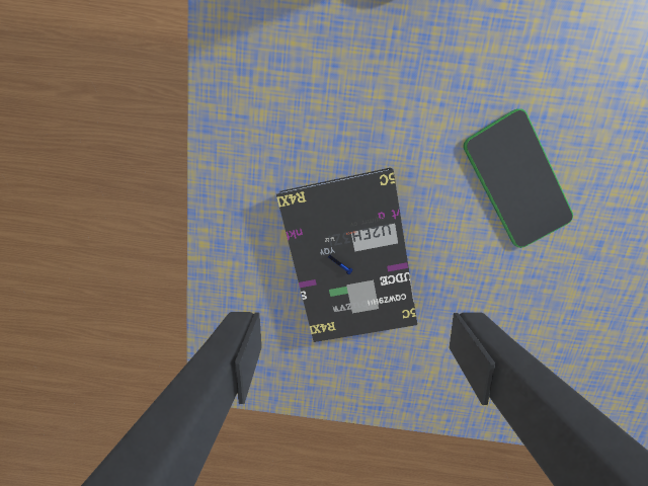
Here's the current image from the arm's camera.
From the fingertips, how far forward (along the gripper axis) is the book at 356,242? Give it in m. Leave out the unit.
0.293
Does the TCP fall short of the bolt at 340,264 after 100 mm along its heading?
Yep.
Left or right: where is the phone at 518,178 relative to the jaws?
right
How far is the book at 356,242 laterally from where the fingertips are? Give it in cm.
right: 2.7
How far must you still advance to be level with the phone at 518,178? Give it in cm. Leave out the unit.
30.6
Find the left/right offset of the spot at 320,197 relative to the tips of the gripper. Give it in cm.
left: 1.7
